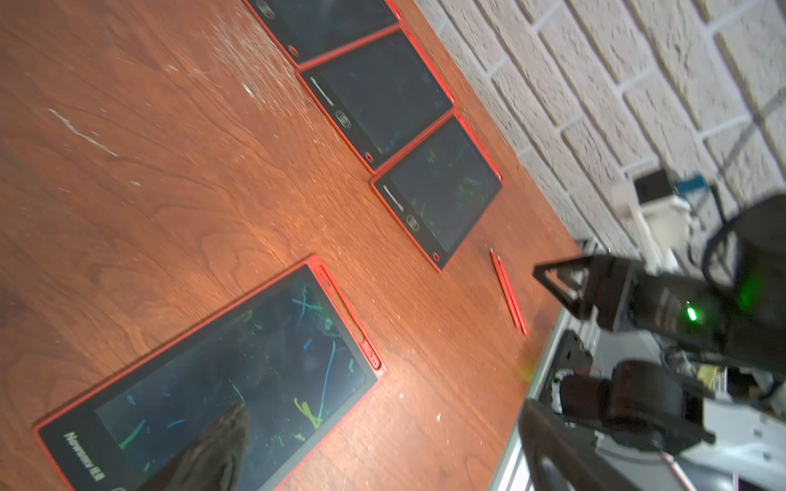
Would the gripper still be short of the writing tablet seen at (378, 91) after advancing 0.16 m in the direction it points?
yes

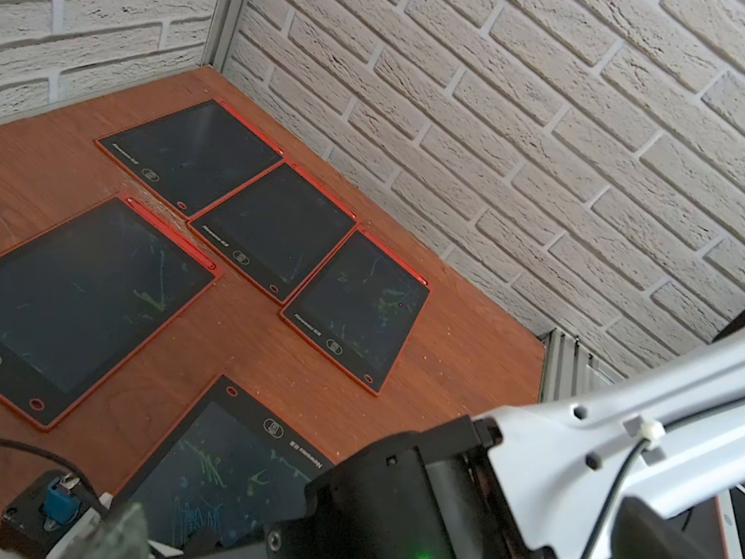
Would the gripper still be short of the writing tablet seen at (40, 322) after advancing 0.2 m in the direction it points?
yes

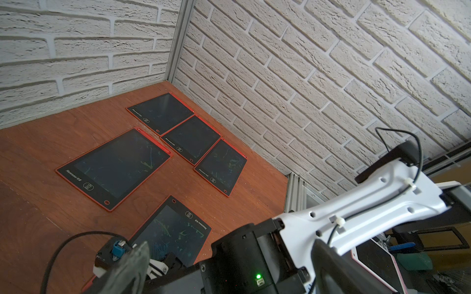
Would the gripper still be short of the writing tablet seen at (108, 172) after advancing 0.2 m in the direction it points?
yes

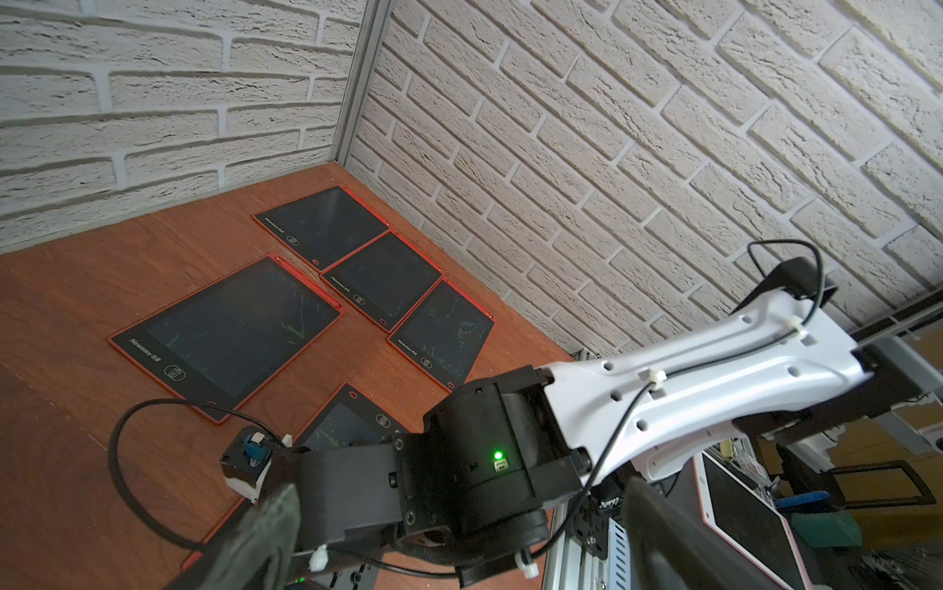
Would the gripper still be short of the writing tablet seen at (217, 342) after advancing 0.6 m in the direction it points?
no

